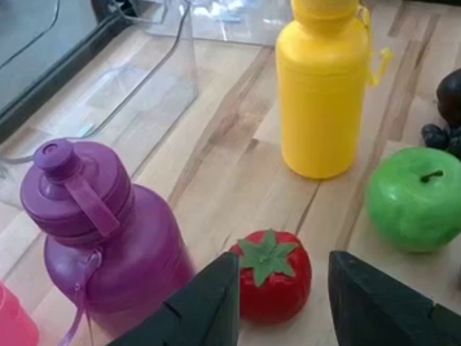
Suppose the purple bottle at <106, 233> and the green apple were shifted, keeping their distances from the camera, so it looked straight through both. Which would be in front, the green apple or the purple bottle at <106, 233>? the purple bottle
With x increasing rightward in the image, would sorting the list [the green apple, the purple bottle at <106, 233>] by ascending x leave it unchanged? no
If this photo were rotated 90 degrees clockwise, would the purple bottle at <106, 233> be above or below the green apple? above
